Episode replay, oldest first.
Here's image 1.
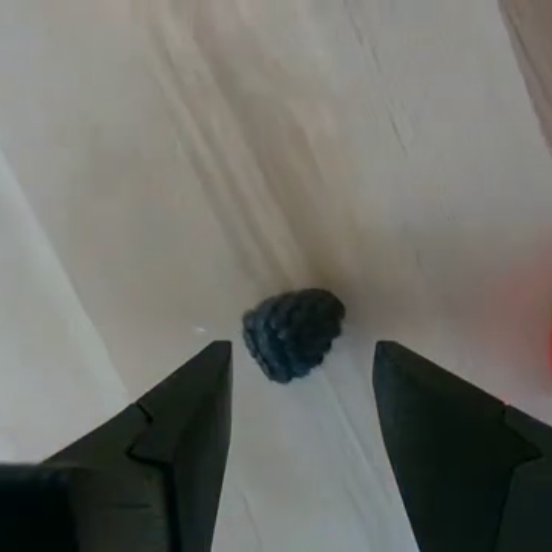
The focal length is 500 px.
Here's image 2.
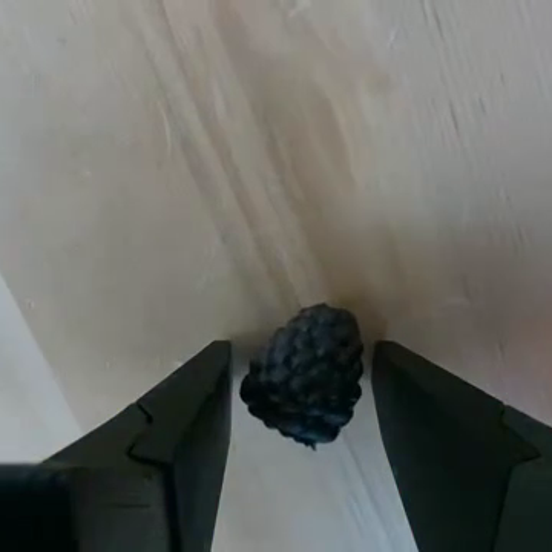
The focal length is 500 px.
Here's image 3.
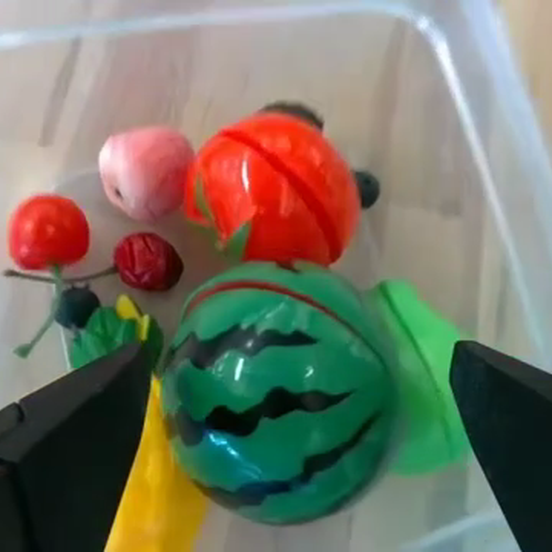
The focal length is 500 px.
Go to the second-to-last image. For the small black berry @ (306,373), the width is 22mm.
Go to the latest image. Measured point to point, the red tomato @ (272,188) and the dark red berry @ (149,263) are 51mm apart.
